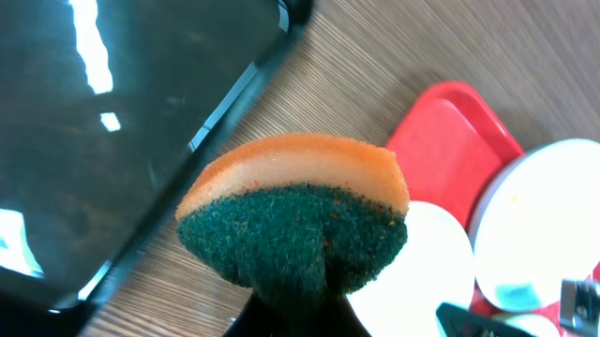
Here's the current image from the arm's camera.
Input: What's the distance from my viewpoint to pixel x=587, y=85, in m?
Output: Approx. 0.336 m
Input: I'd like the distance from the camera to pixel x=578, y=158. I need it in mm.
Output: Approx. 301 mm
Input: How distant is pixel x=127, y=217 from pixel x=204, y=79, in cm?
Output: Approx. 10.4 cm
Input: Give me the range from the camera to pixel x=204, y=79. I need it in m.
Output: Approx. 0.201 m
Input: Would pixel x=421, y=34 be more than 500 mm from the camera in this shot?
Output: No
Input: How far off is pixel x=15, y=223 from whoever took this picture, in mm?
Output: Approx. 179 mm
